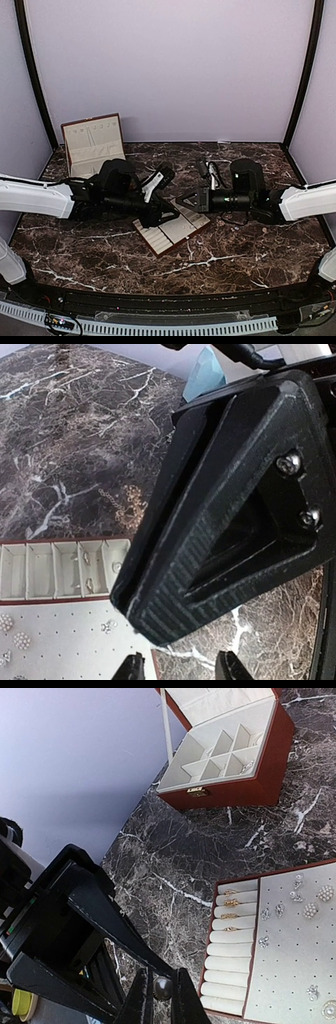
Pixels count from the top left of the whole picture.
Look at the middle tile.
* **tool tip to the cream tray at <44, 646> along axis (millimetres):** 65
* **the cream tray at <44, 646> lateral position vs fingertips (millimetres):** left 105
